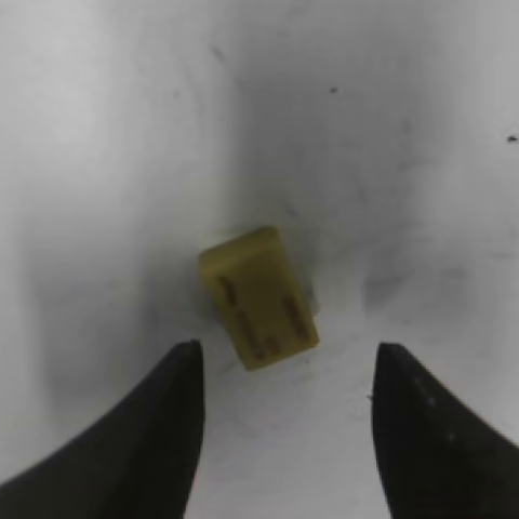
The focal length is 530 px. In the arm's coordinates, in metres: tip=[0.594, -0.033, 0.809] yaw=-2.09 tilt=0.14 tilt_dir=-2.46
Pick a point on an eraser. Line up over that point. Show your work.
Eraser: pixel (258, 296)
Where the gripper would land: (275, 332)
Error right in the image ≈ -0.004 m
Error up in the image ≈ 0.011 m
Image right, in the arm's axes = (cos(yaw), sin(yaw)) = (cos(-2.09), sin(-2.09)) = (-0.496, -0.868)
Image up, in the arm's axes = (-sin(yaw), cos(yaw)) = (0.868, -0.496)
Move = error right * image right + error up * image up = -0.004 * (-0.496, -0.868) + 0.011 * (0.868, -0.496) = (0.012, -0.002) m
Goal = tip + move = (0.594, -0.033) + (0.012, -0.002) = (0.606, -0.035) m
Distance to move = sqrt(0.012^2 + (-0.002)^2) = 0.012 m
Lined up already (within 0.02 m)? 0.012 < 0.02, so yes
